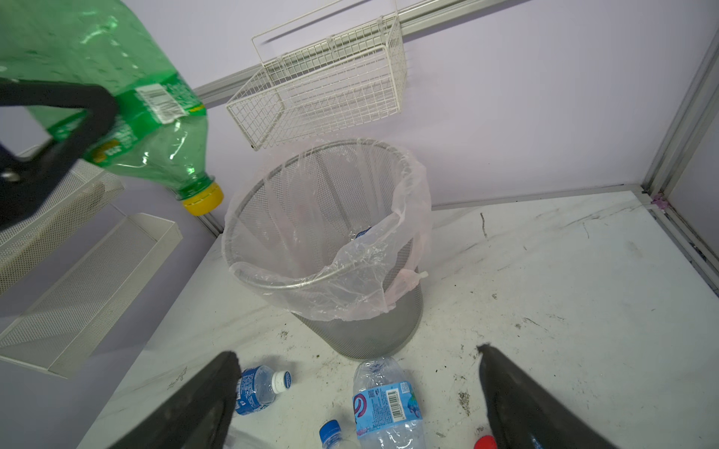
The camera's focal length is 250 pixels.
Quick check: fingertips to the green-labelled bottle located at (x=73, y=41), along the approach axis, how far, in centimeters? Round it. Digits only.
12
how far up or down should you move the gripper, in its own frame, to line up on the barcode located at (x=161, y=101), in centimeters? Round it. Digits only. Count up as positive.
8
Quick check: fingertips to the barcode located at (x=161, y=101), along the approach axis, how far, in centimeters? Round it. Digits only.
12
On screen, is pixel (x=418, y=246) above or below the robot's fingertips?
Above.
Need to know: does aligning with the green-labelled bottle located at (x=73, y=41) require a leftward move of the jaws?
Yes.
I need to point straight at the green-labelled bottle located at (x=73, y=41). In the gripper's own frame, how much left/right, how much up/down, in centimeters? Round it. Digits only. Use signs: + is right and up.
[-16, 11]
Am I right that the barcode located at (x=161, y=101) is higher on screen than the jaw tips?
Yes.
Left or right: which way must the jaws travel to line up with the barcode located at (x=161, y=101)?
left
